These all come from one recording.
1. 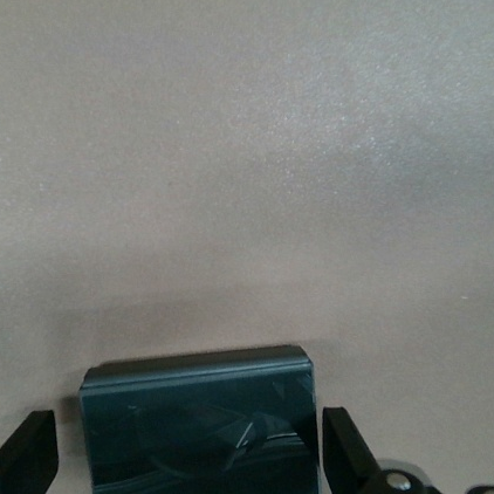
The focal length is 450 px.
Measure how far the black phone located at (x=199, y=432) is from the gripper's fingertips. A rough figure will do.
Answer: 32 mm
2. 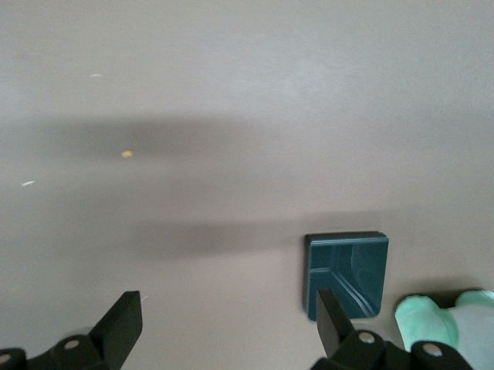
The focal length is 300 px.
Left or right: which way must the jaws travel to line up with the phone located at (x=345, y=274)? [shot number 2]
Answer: right
